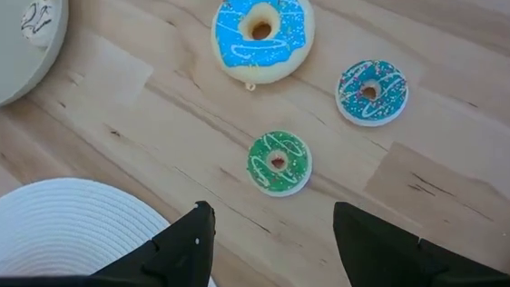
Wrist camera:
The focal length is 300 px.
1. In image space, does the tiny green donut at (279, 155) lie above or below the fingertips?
Above.
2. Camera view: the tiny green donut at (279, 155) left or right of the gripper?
Right.
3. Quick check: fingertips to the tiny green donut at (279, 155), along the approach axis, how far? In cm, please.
11.8 cm.
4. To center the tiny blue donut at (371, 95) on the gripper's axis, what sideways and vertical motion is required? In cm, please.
Right by 8.1 cm / up by 2.7 cm.
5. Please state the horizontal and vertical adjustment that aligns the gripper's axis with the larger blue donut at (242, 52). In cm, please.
Left by 1.3 cm / up by 5.6 cm.
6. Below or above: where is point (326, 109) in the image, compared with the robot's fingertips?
Above.
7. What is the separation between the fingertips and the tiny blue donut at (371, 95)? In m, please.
0.149 m.
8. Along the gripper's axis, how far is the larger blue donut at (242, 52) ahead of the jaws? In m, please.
0.144 m.
